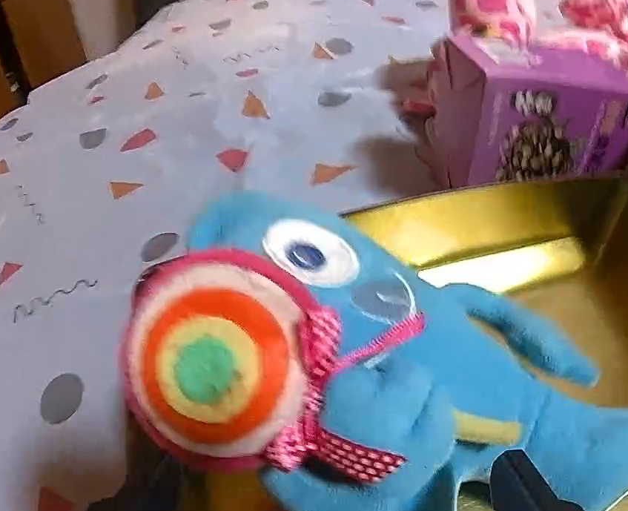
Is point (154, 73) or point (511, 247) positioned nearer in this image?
point (511, 247)

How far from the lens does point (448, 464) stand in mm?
116

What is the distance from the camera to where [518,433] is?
0.385 feet

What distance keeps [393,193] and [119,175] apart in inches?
8.45

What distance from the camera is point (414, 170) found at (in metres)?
0.302

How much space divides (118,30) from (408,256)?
4.308ft

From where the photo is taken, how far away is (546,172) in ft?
0.781

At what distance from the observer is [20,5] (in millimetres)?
821

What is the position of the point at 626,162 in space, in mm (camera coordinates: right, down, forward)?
(195, -68, 237)

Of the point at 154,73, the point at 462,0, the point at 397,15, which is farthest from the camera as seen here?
the point at 397,15

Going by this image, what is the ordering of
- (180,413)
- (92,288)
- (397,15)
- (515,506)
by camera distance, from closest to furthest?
1. (515,506)
2. (180,413)
3. (92,288)
4. (397,15)

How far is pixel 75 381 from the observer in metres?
0.213

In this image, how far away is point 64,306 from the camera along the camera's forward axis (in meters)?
0.252

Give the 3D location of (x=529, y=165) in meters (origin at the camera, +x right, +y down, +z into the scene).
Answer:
(0.120, -0.054, 0.235)

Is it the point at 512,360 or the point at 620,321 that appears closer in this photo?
the point at 512,360

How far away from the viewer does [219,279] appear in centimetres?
11.5

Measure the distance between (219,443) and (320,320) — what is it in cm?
4.1

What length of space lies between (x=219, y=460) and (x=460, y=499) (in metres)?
0.105

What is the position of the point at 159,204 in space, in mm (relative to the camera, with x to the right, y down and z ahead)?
(-108, -38, 309)

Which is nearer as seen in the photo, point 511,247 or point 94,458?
point 94,458

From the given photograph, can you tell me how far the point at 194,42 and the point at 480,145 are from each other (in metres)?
0.422

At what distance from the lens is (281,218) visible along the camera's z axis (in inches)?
6.47

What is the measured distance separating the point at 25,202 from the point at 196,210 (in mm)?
179
